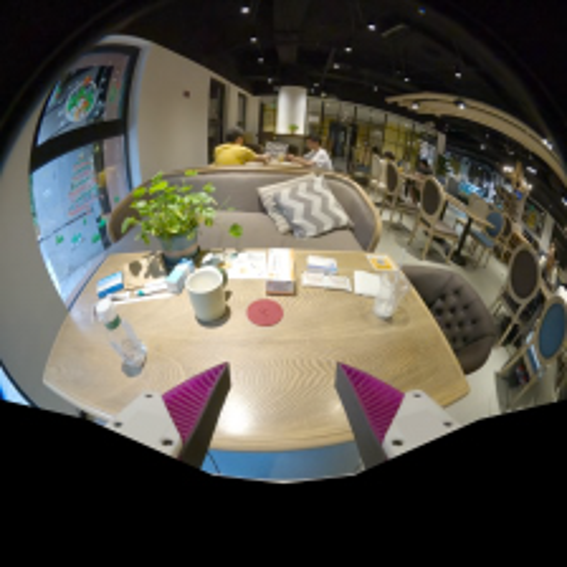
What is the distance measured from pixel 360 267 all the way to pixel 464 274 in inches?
97.99

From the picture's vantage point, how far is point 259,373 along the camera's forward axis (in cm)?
40.8

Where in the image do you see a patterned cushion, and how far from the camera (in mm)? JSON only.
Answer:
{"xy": [305, 208], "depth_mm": 1315}

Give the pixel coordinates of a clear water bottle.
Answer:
[125,337]

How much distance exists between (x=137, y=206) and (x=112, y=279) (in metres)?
0.254

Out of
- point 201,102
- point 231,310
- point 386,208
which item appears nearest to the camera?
point 231,310

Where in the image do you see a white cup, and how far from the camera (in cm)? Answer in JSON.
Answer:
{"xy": [208, 292], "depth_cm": 44.5}

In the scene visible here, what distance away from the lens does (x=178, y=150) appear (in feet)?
6.751

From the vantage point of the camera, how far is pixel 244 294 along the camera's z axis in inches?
23.04

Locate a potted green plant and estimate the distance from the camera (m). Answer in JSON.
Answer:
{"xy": [173, 216], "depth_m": 0.551}

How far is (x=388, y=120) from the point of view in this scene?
4.522 meters

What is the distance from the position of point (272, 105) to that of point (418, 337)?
21.556 feet

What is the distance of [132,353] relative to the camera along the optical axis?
35.5 cm

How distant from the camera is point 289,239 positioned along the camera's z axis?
1.277 metres

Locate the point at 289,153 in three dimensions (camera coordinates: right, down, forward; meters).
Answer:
(0.117, -2.540, 3.812)

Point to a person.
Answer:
(241,153)

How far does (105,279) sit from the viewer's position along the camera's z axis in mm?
541

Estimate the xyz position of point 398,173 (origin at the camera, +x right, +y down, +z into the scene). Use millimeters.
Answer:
(1497, -1426, 2341)

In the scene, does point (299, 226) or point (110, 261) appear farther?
point (299, 226)

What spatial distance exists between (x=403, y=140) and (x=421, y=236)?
4348 mm

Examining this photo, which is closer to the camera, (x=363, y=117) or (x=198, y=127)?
(x=198, y=127)

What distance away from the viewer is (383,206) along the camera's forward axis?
138.07 inches

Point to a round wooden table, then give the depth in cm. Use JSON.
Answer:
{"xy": [279, 360], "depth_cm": 43.4}
